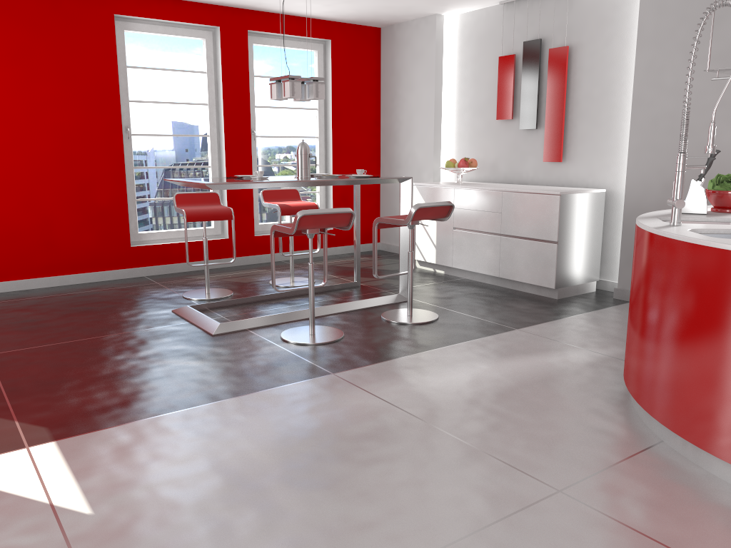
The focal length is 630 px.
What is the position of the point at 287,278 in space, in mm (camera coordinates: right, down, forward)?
(-741, 44, 5997)

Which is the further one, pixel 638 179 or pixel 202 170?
pixel 202 170

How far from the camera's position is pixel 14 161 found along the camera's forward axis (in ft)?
17.7

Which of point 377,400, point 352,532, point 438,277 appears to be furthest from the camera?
point 438,277

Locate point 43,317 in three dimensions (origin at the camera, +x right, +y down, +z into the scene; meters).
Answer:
(-2.36, 0.32, 4.64)

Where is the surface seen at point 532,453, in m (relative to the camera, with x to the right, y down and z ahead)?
(0.67, 0.73, 2.56)

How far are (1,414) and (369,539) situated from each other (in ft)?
6.43

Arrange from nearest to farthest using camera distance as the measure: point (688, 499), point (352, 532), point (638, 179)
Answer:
point (352, 532) → point (688, 499) → point (638, 179)

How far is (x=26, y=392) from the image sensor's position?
321cm

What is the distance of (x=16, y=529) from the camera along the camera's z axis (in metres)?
2.05

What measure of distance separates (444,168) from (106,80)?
3.23 meters

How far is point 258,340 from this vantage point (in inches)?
161

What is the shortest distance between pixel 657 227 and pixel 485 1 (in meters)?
4.11

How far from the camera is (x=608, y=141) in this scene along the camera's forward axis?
5.37 metres

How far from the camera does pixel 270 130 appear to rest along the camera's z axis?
6852mm

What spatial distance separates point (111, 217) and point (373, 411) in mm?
3981

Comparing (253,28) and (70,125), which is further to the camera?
(253,28)

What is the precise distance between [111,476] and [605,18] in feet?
16.5

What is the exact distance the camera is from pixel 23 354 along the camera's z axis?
3.81 meters

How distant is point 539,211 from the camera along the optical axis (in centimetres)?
520

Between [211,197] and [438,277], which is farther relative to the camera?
[438,277]

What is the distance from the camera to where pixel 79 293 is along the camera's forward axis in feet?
17.8

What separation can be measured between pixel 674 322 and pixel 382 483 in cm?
131
